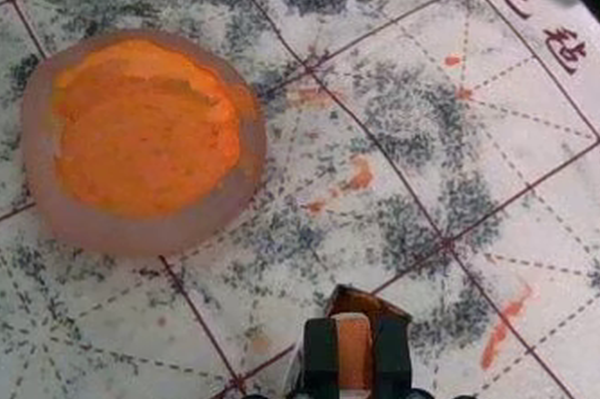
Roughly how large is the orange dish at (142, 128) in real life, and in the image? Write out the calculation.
Real span ≈ 9.2 cm
Edge pixels: (24, 143), (264, 143)
Apparent span = 264 − 24 = 240 px
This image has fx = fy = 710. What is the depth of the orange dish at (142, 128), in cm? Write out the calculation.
Distance from the camera = focal length × real span ÷ apparent span = 710 × 9.2 ÷ 240 = 27.2 cm
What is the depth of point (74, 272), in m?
0.258
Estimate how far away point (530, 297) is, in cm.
27.7
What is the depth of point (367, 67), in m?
0.324
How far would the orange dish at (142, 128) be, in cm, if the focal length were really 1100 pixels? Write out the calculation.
Distance from the camera = focal length × real span ÷ apparent span = 1100 × 9.2 ÷ 240 = 42.2 cm
